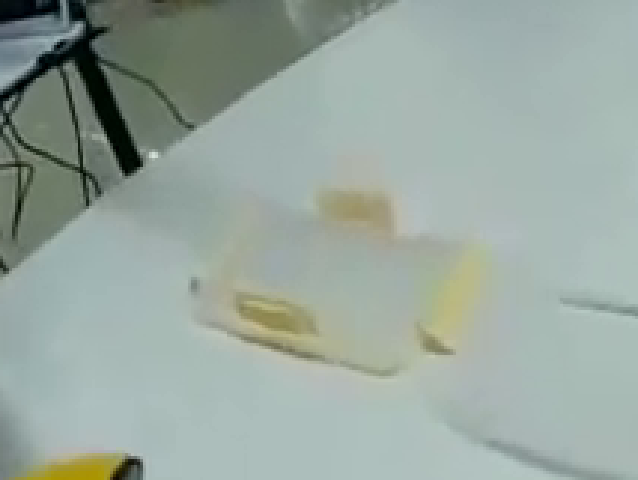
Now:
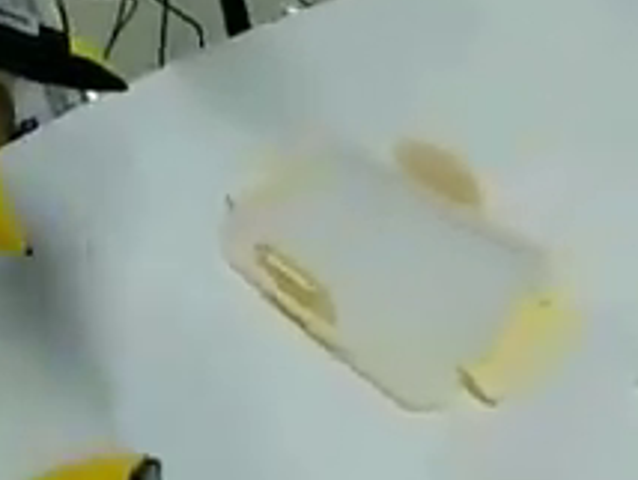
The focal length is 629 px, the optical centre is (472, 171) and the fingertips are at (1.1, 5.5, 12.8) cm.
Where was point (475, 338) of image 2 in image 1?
[425, 311]
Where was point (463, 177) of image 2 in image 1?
[378, 205]
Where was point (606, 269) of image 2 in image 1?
[515, 238]
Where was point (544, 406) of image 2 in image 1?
[494, 341]
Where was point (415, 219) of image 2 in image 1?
[353, 244]
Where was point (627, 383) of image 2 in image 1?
[557, 306]
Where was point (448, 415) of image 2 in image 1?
[417, 370]
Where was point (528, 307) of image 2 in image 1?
[461, 280]
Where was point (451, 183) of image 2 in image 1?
[369, 213]
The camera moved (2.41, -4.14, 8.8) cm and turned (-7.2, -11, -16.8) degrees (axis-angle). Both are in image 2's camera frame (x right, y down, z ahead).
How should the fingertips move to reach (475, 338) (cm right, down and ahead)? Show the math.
Match in image 1: (425, 311)
Lens distortion: small
With the camera's turn undone = (425, 311) rotated by (7.2, 11, 16.8) degrees = (518, 229)
Shift in y = 229 - 338 = -109 px
Pixels from centre = 229 - 171 = 58 px
Depth = (focal length · move down - pixels from centre · move ahead) / shift = (629 · (-4.14) - 58 · 8.8) / (-109) = (-2604.06 - 510.4) / (-109) = -3114.46 / (-109) = 28.6 cm
Right of the camera ≈ 0.1 cm
Down from the camera ≈ 7.8 cm
From the fingertips = (right, down, depth) - fingertips = (0.1, 7.8, 28.6) - (1.1, 5.5, 12.8) = (-1.0, 2.3, 15.8) cm
Between the fingers? no
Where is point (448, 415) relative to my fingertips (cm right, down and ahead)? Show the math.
Match in image 1: (417, 370)
Lens distortion: large, but it mostly cancels out here
With the camera's turn undone = (417, 370) rotated by (7.2, 11, 16.8) degrees = (494, 280)
Shift in y = 280 - 415 = -135 px
Pixels from centre = 280 - 171 = 109 px
Depth = (focal length · move down - pixels from centre · move ahead) / shift = (629 · (-4.14) - 109 · 8.8) / (-135) = (-2604.06 - 959.2) / (-135) = -3563.26 / (-135) = 26.4 cm
Right of the camera ≈ -1.1 cm
Down from the camera ≈ 10.8 cm
From the fingertips = (right, down, depth) - fingertips = (-1.1, 10.8, 26.4) - (1.1, 5.5, 12.8) = (-2.2, 5.3, 13.6) cm
Between the fingers? no
